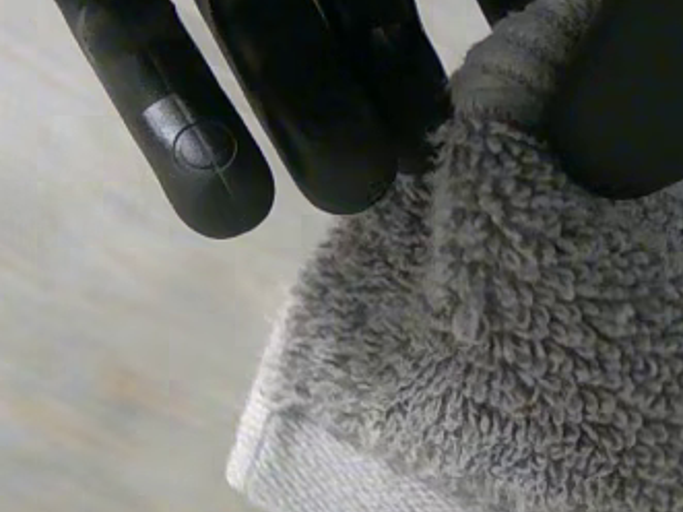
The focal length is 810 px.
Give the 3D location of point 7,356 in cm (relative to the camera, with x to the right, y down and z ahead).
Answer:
(-25.6, 7.7, 66.1)

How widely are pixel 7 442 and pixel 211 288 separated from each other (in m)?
0.189

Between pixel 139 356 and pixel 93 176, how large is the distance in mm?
152

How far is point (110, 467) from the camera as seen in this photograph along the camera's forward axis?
0.653 m

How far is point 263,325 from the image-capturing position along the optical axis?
678 millimetres

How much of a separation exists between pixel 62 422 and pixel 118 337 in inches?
2.94

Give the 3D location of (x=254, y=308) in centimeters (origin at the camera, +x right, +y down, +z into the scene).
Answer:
(-6.9, 4.3, 68.0)

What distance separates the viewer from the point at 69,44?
70.4 cm

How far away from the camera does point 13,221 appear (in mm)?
677

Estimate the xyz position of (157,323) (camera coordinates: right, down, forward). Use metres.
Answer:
(-0.145, 0.053, 0.673)

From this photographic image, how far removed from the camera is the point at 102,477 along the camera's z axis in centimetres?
65.1

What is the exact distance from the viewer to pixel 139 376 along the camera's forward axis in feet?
2.182

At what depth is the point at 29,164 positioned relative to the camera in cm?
68.6

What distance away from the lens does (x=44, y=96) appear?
69.6 centimetres

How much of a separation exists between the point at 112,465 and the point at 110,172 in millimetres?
234

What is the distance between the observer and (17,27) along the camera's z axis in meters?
0.703
